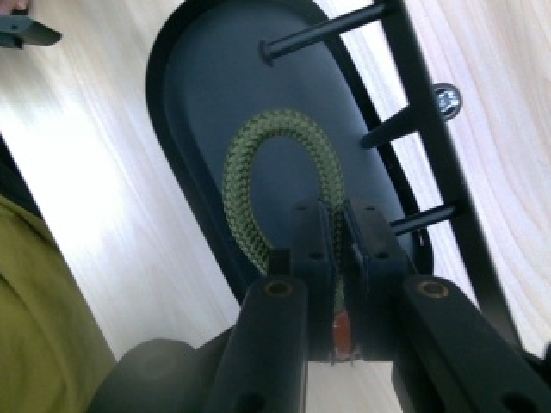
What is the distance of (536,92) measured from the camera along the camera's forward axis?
10.75 inches

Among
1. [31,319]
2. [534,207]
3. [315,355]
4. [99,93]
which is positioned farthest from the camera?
[31,319]

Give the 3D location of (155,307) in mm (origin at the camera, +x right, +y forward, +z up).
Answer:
(-102, 329, -87)

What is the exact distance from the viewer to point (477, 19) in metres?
0.272

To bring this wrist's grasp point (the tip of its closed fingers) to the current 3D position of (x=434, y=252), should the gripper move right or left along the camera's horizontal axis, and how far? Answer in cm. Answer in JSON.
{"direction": "right", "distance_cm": 11.4}

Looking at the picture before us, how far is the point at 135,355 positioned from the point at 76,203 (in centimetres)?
30.4

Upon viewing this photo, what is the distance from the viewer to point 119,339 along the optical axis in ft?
1.101

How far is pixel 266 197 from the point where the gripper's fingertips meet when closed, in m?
0.195

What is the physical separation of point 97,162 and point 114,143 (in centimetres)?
2.2

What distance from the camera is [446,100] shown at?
4.72 inches

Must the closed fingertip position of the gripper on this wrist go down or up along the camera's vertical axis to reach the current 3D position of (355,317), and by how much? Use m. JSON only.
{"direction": "down", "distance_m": 0.019}

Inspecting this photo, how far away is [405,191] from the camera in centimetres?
28.8

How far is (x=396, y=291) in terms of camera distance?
0.245 feet

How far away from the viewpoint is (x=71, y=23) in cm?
30.8

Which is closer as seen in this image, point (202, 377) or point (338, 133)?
point (202, 377)

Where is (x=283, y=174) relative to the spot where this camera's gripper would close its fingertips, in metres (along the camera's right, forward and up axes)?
(-0.009, 0.190, 0.032)

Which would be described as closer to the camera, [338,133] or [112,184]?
[338,133]

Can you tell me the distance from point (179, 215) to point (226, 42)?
0.144 metres

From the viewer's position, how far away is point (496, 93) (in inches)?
10.89

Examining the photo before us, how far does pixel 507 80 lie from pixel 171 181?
0.277 m

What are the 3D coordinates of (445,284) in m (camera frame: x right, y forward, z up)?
(0.032, 0.069, -0.015)

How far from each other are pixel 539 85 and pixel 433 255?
0.505 ft

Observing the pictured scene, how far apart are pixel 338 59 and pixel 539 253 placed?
0.224 metres

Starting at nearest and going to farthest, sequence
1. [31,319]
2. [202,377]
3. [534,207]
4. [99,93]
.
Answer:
[202,377]
[534,207]
[99,93]
[31,319]

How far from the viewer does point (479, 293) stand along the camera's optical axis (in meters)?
0.098

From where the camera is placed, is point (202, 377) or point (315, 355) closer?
point (202, 377)

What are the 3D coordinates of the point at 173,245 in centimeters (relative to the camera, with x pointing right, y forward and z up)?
(-8.6, 32.1, -3.3)
